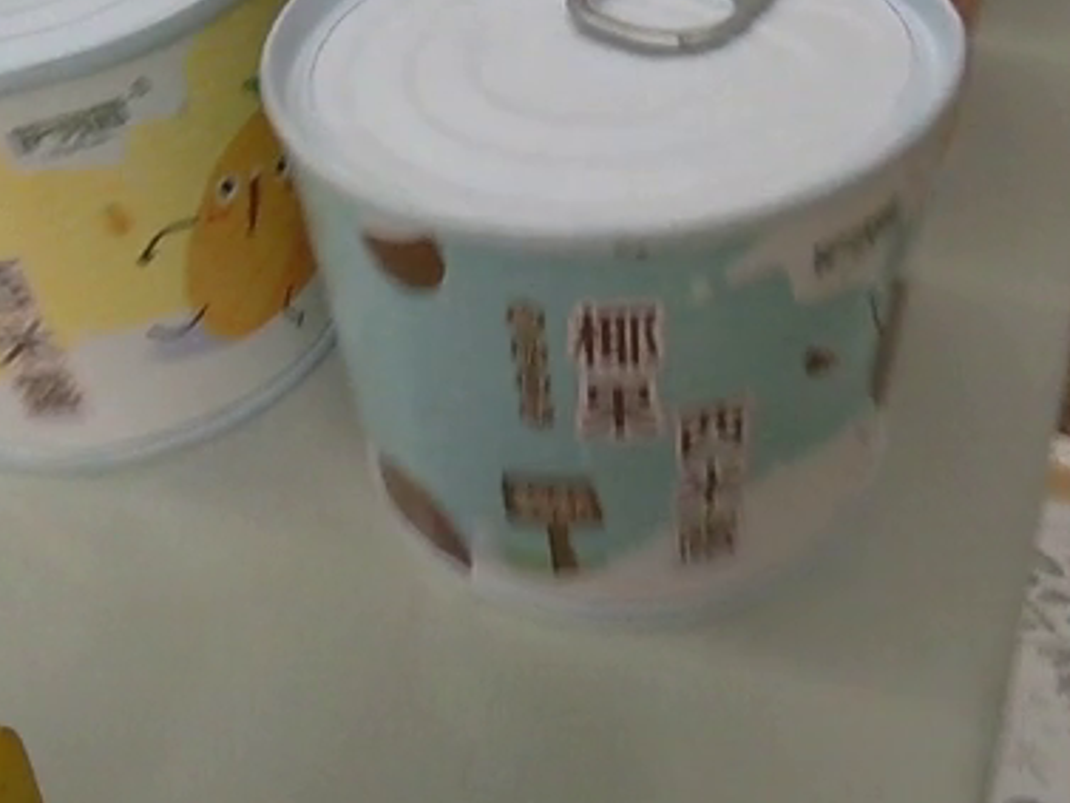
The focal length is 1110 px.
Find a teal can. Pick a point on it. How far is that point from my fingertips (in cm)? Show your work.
Where the fingertips would meet: at (589, 773), depth ~ 9.3 cm
Teal can: at (622, 239), depth ~ 9.5 cm
Forward = object depth - fingertip depth = 9.5 - 9.3 = 0.2 cm
Right of the fingertips ~ 0.3 cm
Down from the fingertips ~ -4.5 cm
Straight-line distance = sqrt(forward**2 + right**2 + down**2) = sqrt(0.2**2 + 0.3**2 + (-4.5)**2) = 4.5 cm
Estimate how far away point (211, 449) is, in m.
0.161
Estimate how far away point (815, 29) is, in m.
0.119
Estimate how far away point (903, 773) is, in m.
0.122
